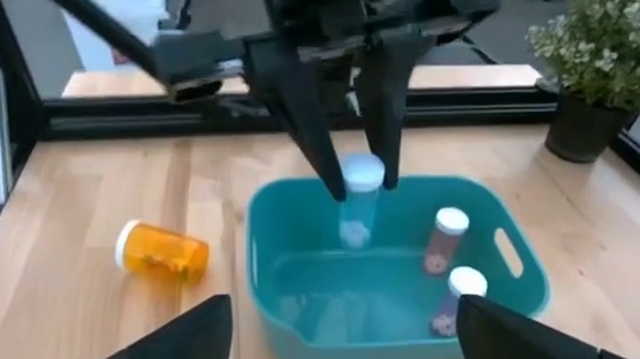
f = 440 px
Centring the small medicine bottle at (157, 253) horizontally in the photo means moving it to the right.
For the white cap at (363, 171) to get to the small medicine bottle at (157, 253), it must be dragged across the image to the left.
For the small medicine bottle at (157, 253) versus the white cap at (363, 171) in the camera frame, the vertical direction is down.
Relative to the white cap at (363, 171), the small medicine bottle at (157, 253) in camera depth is farther.
